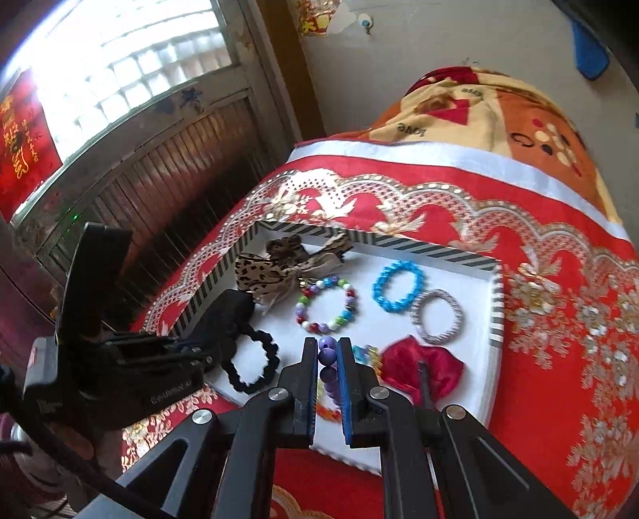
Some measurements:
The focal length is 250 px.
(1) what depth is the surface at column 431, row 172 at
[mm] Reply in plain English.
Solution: 325 millimetres or so.
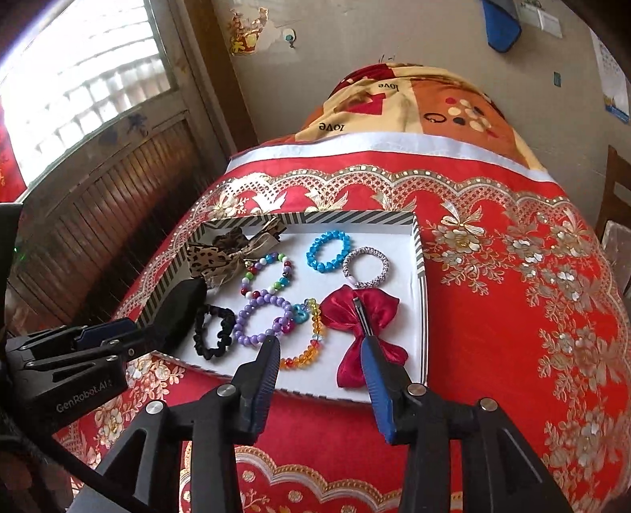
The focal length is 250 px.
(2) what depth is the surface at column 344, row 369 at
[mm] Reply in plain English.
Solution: 193 millimetres or so.
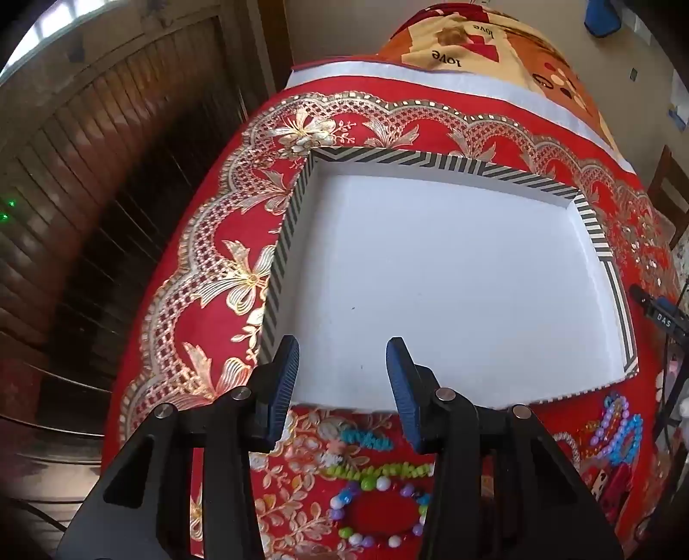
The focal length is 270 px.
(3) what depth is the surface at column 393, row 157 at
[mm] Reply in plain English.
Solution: 241 millimetres or so.
